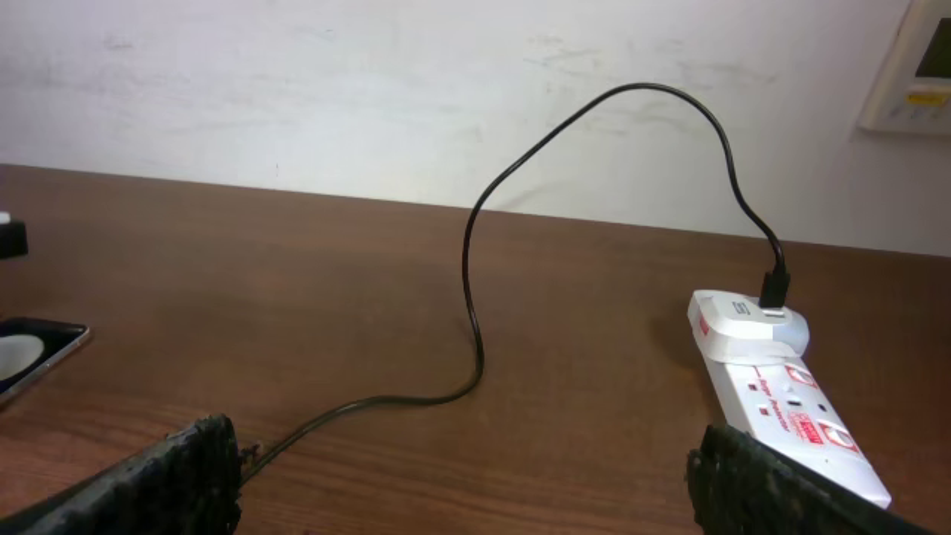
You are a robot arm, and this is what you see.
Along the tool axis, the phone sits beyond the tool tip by 23.0 cm.
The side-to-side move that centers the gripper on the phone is 32.9 cm to the left.
